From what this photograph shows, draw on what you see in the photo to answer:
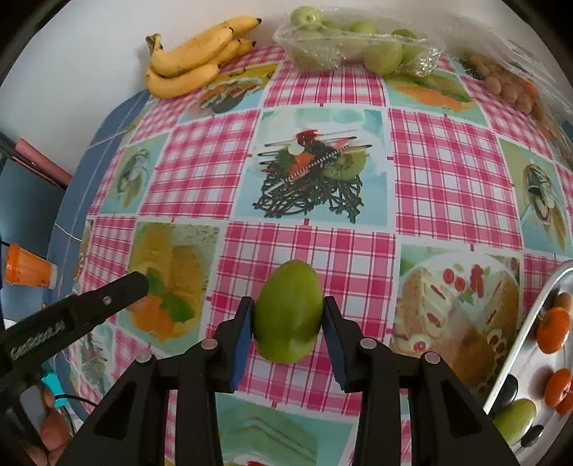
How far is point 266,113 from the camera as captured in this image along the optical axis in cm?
18.9

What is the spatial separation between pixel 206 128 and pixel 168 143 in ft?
0.198

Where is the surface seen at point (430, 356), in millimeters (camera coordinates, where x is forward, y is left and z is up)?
(65, -58, -44)

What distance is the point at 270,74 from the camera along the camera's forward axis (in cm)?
21.5

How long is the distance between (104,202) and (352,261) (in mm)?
335

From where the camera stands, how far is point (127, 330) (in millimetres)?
168

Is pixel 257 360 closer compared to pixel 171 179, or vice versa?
pixel 257 360

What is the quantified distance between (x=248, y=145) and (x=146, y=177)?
13.7 centimetres

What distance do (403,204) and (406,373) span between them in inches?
4.34

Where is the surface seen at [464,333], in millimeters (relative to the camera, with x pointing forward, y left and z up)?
(101, -118, -58)

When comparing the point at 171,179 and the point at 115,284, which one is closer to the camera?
the point at 115,284

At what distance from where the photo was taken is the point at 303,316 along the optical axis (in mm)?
102

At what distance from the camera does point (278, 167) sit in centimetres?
16.9

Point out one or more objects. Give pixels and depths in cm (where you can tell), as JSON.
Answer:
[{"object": "checked tablecloth", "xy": [312, 251], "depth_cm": 14.4}, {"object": "metal tray", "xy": [530, 319]}]

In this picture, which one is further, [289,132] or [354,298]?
[289,132]

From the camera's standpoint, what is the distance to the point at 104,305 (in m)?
0.091

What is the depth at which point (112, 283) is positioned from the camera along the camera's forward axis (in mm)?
105

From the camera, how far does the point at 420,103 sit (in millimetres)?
149
